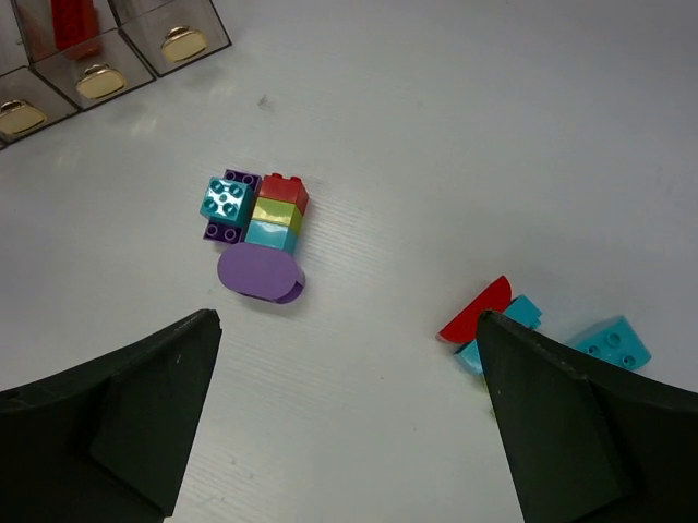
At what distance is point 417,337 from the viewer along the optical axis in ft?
1.08

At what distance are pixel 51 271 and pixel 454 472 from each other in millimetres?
370

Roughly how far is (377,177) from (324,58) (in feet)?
0.43

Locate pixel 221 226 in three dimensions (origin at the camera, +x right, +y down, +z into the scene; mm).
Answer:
(-99, -27, 346)

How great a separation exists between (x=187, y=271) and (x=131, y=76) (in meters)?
0.19

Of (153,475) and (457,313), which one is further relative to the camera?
(457,313)

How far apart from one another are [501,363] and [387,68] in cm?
33.3

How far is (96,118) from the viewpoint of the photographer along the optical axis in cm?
40.6

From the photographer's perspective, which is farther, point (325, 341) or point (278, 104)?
point (278, 104)

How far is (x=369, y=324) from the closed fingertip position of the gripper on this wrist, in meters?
0.19

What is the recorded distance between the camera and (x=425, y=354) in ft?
1.07

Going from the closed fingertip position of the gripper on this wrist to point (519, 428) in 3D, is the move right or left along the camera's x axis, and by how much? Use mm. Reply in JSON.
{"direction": "right", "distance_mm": 46}

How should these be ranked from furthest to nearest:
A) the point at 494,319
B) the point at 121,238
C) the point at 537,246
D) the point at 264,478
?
the point at 121,238
the point at 537,246
the point at 264,478
the point at 494,319

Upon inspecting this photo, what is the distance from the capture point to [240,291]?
0.32 metres

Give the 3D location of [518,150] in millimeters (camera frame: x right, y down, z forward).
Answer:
(145, -91, 358)

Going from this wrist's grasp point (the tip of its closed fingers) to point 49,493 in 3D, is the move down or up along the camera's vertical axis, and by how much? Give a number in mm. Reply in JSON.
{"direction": "down", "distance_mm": 17}

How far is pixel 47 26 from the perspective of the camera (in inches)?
16.15

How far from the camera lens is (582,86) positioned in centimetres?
36.6

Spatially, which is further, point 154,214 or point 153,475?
point 154,214

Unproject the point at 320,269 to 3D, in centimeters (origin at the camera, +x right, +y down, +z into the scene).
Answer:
(-2.0, 0.8, 35.0)

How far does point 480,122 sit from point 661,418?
34.4 centimetres

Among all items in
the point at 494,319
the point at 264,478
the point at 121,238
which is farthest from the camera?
the point at 121,238

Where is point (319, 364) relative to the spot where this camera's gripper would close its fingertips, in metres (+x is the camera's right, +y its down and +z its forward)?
(-0.020, 0.060, 0.183)

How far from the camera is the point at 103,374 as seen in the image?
89mm

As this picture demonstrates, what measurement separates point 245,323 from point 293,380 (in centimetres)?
6.0

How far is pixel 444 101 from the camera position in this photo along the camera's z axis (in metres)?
0.38

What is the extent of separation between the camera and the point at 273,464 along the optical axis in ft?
1.04
